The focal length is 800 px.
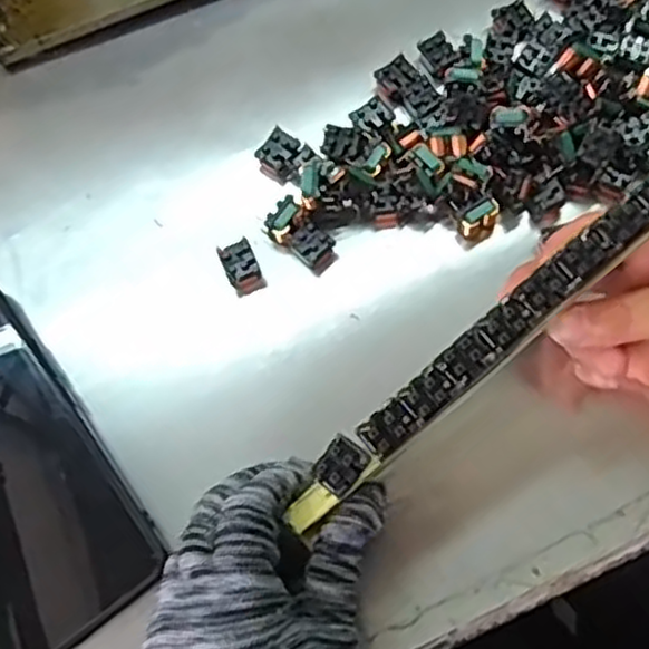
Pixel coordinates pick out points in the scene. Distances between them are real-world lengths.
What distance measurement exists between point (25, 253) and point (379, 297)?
172mm

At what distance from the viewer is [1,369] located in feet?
1.22

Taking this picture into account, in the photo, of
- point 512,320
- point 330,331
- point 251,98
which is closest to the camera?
point 512,320

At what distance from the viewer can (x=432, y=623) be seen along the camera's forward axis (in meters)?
0.34

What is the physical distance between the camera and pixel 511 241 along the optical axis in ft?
1.26

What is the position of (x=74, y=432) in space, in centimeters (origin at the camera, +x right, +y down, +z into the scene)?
(-10.9, 4.6, 36.5)

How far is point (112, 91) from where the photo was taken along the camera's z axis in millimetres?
426

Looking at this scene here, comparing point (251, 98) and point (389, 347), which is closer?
point (389, 347)

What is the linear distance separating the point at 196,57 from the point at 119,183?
80mm

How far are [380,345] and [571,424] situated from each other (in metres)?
0.10

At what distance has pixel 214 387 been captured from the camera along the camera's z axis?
37.2cm

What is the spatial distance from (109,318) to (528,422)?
0.20 m

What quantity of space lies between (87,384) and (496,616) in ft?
0.68

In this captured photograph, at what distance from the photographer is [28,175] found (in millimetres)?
415

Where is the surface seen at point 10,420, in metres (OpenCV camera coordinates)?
(-0.135, 0.041, 0.364)

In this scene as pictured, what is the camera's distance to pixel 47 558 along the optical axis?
0.35 metres

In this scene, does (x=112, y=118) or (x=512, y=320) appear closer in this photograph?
(x=512, y=320)

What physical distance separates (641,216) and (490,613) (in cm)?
17.4

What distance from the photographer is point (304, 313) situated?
1.260 feet

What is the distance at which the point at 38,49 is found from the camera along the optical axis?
1.413ft

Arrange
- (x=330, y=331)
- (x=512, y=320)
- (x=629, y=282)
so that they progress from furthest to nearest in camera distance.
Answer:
1. (x=330, y=331)
2. (x=629, y=282)
3. (x=512, y=320)

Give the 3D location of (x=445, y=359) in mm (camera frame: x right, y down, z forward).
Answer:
(46, 13, 300)
